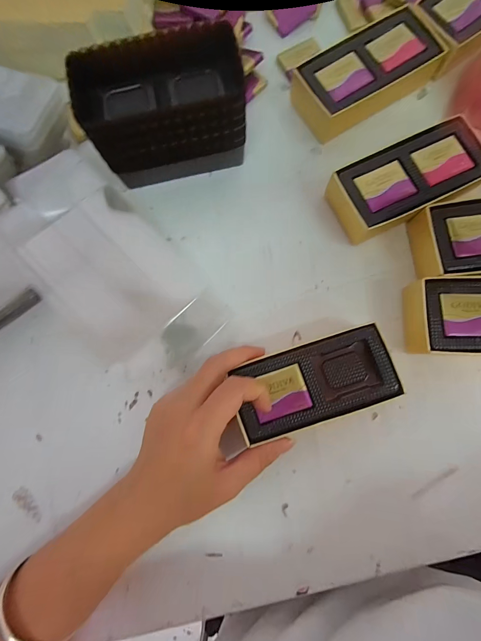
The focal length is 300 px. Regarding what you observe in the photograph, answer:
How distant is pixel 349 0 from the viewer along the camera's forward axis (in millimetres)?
284

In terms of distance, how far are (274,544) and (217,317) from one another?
0.179 metres

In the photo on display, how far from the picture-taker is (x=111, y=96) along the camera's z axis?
0.700 ft

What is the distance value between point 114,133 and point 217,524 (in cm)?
29.4

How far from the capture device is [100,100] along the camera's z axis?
21.2 centimetres

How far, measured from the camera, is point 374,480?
0.226 metres

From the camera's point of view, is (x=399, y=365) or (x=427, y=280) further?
(x=399, y=365)

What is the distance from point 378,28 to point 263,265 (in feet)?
0.731

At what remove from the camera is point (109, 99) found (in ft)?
0.701

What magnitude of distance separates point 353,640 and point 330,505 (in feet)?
0.232

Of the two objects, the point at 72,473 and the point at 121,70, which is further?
the point at 72,473

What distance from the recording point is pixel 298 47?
27.9 centimetres

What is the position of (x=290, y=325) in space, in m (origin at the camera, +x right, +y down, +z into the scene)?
(0.041, 0.004, 0.247)

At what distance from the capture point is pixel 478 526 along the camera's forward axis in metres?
0.217

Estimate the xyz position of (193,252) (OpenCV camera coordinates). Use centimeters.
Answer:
(-4.1, -5.8, 25.4)

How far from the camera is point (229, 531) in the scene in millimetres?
225

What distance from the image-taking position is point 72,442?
0.242 meters

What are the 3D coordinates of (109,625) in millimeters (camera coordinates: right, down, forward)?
(-95, 222, 215)

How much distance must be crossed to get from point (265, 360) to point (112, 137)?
19.2 centimetres

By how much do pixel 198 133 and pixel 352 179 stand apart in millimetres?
123

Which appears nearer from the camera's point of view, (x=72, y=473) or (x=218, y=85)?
(x=218, y=85)
